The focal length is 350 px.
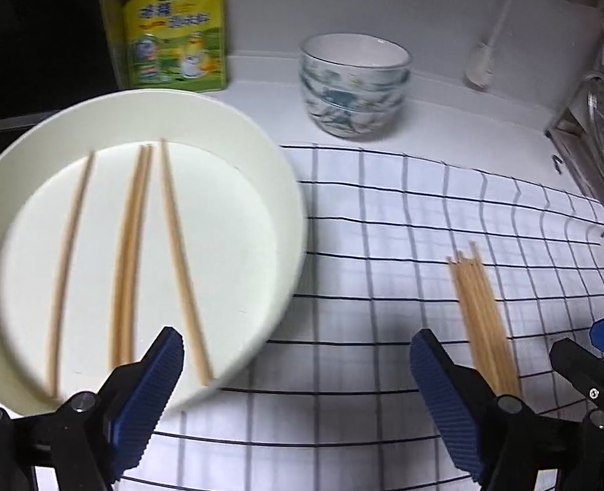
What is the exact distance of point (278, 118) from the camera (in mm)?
402

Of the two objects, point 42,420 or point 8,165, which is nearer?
point 42,420

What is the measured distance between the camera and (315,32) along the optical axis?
39.0cm

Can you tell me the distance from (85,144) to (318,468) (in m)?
0.355

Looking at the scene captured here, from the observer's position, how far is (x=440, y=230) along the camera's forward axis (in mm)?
334

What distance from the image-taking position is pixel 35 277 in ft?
0.757

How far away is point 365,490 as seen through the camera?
0.664 ft

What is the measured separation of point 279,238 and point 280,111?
21.6cm

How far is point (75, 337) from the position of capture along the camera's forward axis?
0.698ft

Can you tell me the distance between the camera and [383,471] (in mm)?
212

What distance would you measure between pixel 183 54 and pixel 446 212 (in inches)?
14.33

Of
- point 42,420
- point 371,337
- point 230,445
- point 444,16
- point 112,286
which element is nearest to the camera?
point 42,420

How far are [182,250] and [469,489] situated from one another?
0.301m

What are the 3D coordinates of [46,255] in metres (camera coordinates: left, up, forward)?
(0.220, -0.009, 0.243)

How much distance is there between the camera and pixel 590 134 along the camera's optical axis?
0.388m

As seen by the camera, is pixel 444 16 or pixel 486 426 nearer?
pixel 486 426

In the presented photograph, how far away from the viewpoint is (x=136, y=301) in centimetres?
23.7

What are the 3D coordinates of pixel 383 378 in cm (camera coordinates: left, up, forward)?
(-6.3, -10.2, 25.2)

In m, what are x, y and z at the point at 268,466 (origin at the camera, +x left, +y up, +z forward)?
(0.023, -0.153, 0.207)

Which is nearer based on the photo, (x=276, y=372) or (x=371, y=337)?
(x=276, y=372)

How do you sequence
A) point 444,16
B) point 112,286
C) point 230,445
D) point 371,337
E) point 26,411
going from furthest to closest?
1. point 444,16
2. point 371,337
3. point 112,286
4. point 230,445
5. point 26,411

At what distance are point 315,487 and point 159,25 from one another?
19.47 inches

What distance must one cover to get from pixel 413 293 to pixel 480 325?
0.233 ft
